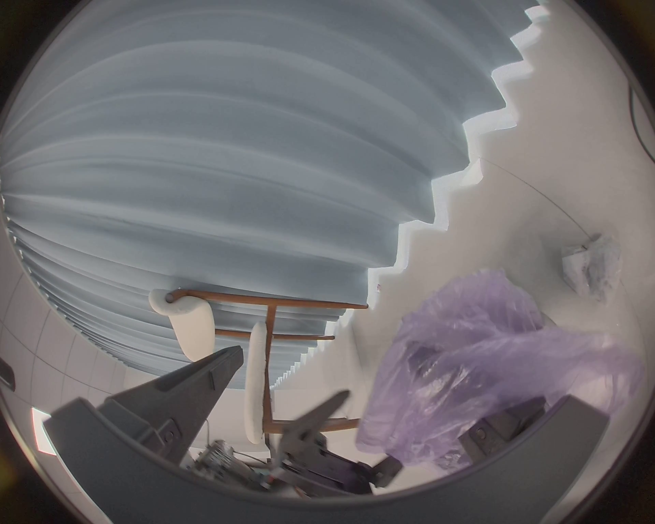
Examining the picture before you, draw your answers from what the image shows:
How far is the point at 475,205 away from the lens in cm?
34.6

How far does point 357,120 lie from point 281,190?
0.241 meters

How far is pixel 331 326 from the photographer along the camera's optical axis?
0.920 m

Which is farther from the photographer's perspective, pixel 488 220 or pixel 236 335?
pixel 236 335

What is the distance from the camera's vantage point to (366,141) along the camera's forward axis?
0.347 m

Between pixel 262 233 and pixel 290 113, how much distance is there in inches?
10.99

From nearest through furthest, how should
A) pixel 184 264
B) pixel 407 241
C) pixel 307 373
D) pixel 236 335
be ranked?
1. pixel 184 264
2. pixel 407 241
3. pixel 236 335
4. pixel 307 373

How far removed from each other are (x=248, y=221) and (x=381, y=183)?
32.4 centimetres

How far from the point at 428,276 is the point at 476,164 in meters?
0.337

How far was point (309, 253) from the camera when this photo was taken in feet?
1.839

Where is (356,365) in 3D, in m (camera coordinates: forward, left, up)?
(0.697, -0.132, -0.451)

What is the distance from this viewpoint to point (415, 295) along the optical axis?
0.502 meters

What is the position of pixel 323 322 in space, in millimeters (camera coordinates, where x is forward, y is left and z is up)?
(886, 12, -312)

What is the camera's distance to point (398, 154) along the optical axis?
0.376 metres

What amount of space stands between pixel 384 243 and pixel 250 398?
56.3 centimetres

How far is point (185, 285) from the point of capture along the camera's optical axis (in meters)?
0.457

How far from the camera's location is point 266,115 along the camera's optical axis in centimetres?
27.7

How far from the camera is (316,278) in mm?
592

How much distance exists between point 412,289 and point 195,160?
26.79 inches

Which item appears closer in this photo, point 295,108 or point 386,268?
point 295,108

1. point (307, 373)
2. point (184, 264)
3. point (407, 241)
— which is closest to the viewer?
point (184, 264)

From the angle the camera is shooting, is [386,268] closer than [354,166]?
No

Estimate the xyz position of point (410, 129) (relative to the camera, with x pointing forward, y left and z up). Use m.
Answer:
(0.311, -0.186, 0.291)
